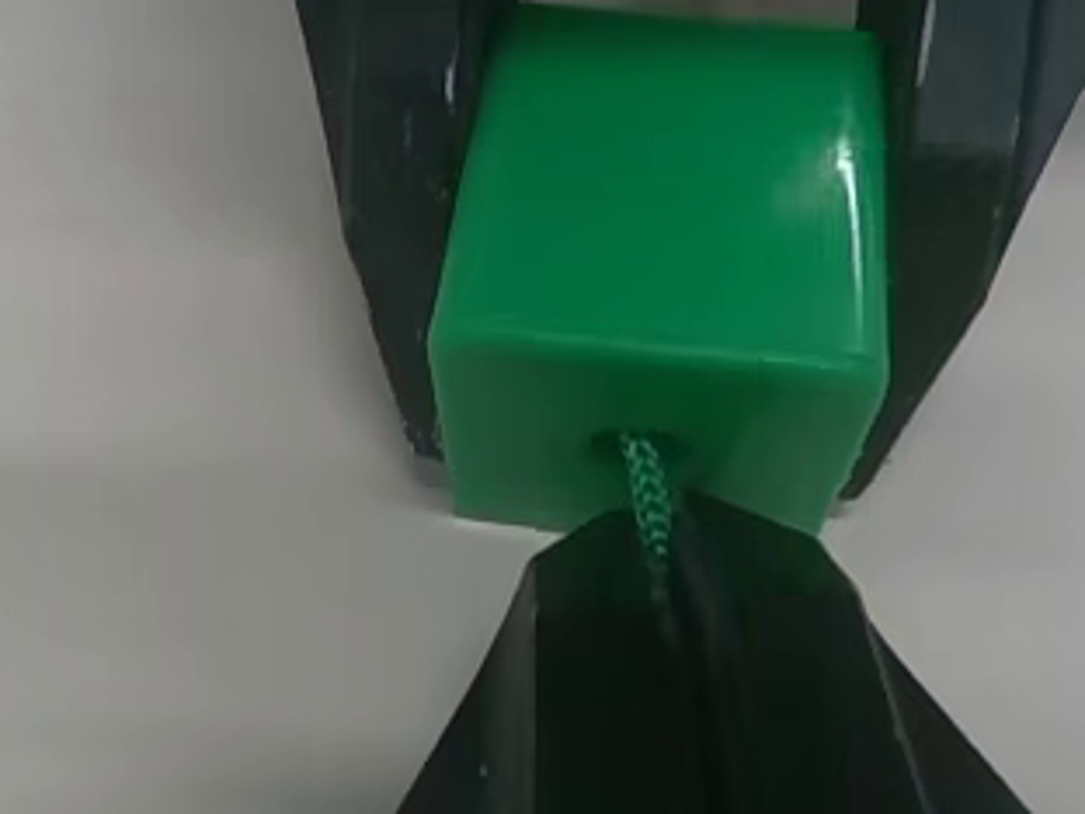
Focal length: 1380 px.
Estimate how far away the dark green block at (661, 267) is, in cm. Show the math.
Actual size ~ 2.9 cm
Edge pixels: (443, 267), (885, 267)
Size in the image = 885 - 443 = 442 px
Depth = focal length * actual size / size in the image = 1380 * 2.9 / 442 = 9.1 cm
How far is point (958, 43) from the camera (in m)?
0.090
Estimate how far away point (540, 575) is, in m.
0.085
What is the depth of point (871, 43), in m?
0.098
